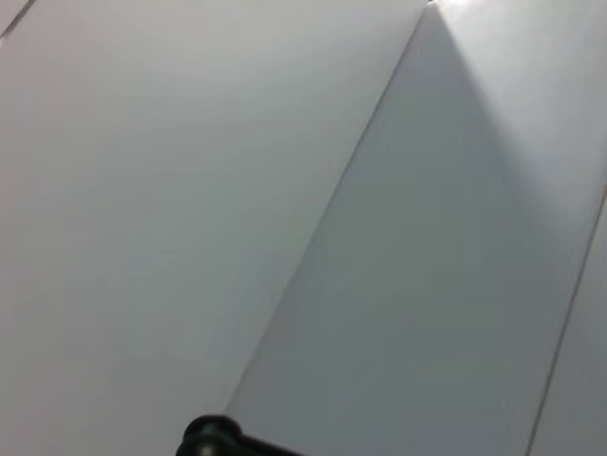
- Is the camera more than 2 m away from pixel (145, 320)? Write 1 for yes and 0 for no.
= 0
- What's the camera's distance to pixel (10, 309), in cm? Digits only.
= 77.7
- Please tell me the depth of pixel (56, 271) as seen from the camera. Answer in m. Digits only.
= 0.807
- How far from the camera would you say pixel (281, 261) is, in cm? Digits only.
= 97.9
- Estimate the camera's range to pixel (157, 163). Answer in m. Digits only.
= 0.882
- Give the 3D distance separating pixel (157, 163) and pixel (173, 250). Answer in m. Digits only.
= 0.094
